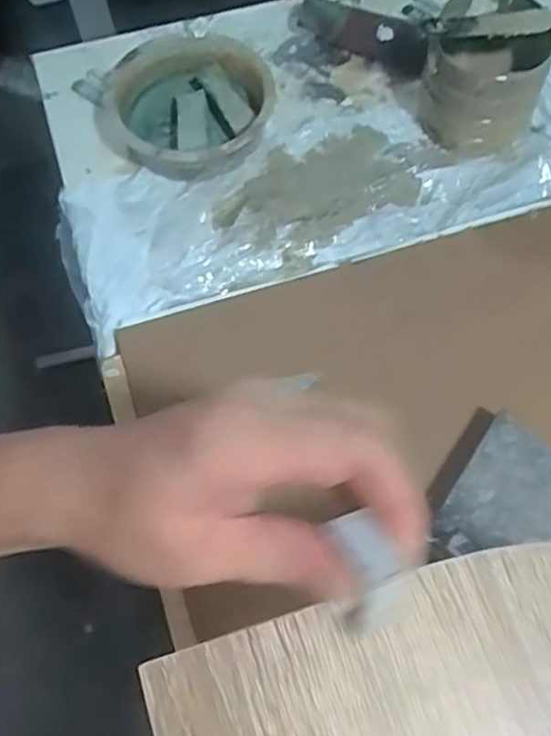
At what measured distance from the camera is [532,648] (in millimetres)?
236

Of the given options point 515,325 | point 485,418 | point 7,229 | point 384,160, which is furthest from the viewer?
point 7,229

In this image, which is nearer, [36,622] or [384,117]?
[384,117]

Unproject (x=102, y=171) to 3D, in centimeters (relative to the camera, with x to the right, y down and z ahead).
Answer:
(-13.8, -15.6, 57.2)

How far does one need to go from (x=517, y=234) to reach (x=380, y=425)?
0.18m

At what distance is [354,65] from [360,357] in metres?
0.30

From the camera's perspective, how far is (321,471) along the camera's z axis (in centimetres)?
21.1

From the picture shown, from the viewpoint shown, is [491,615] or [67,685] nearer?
[491,615]

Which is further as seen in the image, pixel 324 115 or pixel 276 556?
pixel 324 115

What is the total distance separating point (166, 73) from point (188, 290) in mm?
205

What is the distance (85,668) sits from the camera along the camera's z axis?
125.0cm

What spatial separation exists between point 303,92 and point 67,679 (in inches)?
42.92

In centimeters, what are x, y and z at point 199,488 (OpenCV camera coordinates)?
(-2.3, 3.7, 21.5)

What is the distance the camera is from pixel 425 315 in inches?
18.80

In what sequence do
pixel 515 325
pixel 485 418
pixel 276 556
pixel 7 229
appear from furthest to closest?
1. pixel 7 229
2. pixel 515 325
3. pixel 485 418
4. pixel 276 556

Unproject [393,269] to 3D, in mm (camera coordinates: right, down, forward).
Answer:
(84, -69, 497)

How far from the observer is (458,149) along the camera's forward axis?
55.8 cm

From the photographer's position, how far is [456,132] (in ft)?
1.81

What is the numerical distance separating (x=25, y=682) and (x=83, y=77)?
1.05 meters

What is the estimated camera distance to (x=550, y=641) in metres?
0.24

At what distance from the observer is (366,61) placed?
0.61 m

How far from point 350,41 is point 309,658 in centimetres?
53.8

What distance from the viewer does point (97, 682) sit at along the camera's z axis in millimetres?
1244
